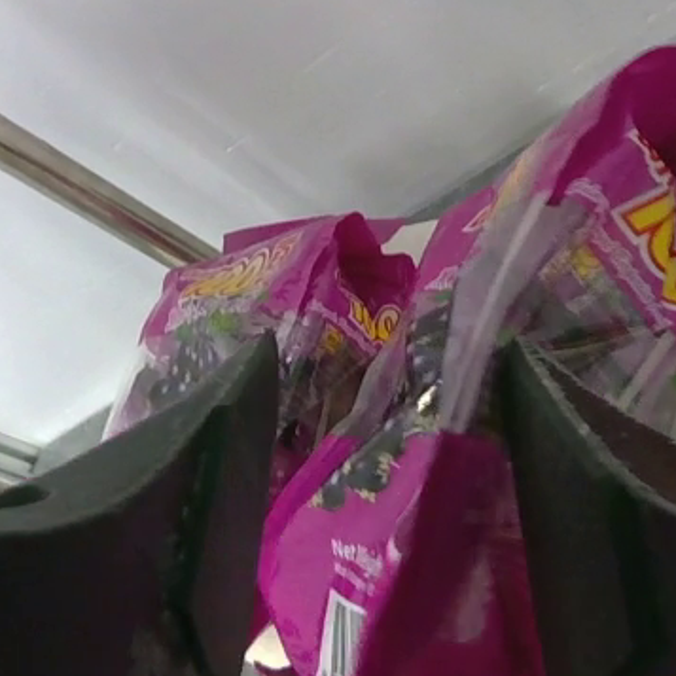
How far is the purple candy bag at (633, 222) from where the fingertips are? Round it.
6 cm
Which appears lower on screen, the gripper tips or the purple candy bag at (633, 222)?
the gripper tips
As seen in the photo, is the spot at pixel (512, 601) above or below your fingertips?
below
